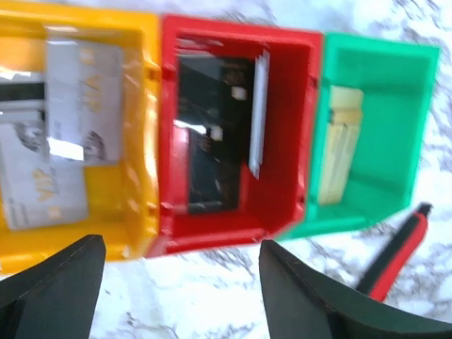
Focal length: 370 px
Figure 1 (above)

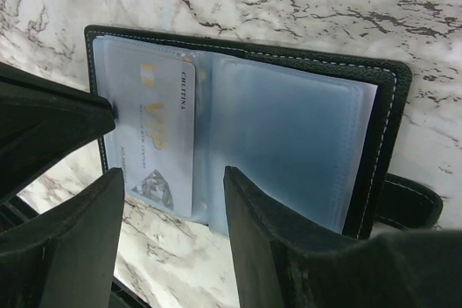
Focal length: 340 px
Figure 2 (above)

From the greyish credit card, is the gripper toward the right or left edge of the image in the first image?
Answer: right
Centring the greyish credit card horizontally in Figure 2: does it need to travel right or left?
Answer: right
